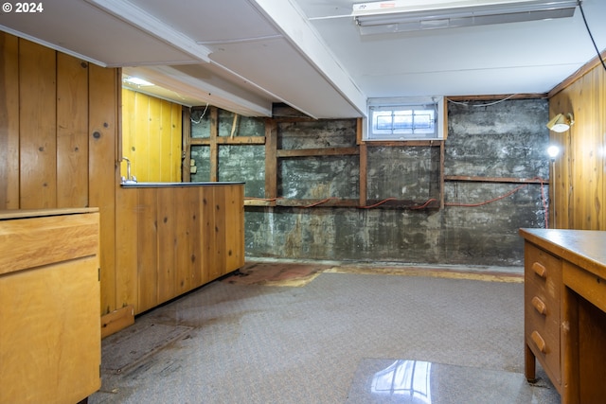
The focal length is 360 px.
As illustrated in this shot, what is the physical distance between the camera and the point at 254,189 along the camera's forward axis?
526 centimetres

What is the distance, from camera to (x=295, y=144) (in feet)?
16.9

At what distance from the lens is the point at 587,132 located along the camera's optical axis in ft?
11.0

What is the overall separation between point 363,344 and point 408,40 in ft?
7.53

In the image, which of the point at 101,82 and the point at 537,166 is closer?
the point at 101,82

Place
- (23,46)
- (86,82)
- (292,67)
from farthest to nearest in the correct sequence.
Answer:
(292,67), (86,82), (23,46)

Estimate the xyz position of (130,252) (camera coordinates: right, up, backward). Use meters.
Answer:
(-1.28, -0.37, -2.68)

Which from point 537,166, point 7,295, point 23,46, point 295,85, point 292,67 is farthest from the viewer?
point 537,166

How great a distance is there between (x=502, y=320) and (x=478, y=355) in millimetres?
717

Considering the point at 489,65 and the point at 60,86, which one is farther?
the point at 489,65

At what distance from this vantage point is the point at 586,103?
133 inches

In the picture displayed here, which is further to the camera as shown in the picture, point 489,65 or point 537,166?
point 537,166

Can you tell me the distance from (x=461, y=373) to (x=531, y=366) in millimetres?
342

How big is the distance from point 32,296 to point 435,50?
3174mm

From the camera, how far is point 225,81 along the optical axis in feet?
13.1

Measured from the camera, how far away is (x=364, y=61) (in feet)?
11.1

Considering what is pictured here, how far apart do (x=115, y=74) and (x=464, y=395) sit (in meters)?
2.91

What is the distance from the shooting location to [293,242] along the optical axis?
5164 mm

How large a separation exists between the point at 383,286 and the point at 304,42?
2.44 metres

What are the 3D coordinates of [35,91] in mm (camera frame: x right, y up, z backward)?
(-1511, 626, -2049)

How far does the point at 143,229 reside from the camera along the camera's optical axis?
2.82 m

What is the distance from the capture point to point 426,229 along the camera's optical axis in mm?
4781

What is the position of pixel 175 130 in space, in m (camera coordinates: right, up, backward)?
(-1.83, 1.03, -5.21)
